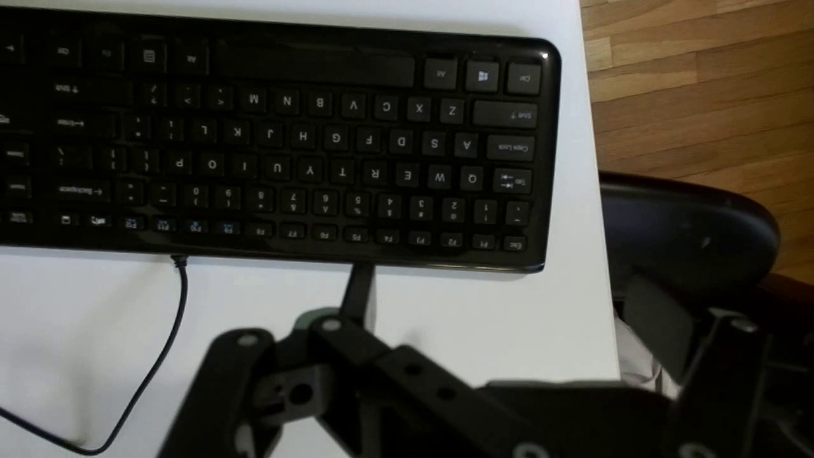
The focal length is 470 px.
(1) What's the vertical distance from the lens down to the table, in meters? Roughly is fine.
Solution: 0.29 m
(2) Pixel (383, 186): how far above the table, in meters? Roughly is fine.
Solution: 0.02 m
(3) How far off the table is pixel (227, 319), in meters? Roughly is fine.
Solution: 0.00 m
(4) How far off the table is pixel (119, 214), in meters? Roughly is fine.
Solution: 0.02 m
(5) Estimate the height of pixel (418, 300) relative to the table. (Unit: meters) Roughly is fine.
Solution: 0.00 m
